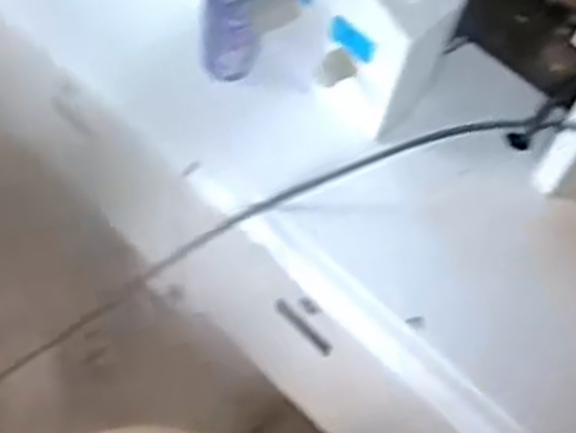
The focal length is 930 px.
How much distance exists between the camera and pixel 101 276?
1.552 metres

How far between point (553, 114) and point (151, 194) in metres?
0.549

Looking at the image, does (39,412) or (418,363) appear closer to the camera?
(418,363)

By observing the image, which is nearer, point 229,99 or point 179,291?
point 229,99

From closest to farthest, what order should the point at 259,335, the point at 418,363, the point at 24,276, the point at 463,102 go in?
the point at 418,363
the point at 463,102
the point at 259,335
the point at 24,276

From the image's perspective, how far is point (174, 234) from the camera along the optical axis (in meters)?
1.300

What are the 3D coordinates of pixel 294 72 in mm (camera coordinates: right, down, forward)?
(8, -173, 1131)

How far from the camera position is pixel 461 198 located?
3.843 ft

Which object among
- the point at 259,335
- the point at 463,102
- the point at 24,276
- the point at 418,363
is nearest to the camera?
the point at 418,363

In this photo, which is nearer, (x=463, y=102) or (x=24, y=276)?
(x=463, y=102)

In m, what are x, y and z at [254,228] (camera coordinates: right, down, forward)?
(-0.041, 0.014, 1.130)

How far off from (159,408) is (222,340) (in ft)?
0.629

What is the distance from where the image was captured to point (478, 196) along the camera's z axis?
3.849 feet

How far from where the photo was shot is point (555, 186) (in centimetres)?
109.1

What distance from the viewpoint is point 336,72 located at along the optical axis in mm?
1103

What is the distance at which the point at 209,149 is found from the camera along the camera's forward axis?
118.7 centimetres

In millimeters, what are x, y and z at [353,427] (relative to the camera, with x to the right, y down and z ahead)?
(94, 308, 1385)

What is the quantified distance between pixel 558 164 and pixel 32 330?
92.2cm

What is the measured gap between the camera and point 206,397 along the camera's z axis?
156.4 centimetres

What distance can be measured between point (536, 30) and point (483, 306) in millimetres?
385

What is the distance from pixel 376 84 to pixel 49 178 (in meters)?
0.737

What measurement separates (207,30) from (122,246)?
50.8cm

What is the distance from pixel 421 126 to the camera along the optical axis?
115.6 cm
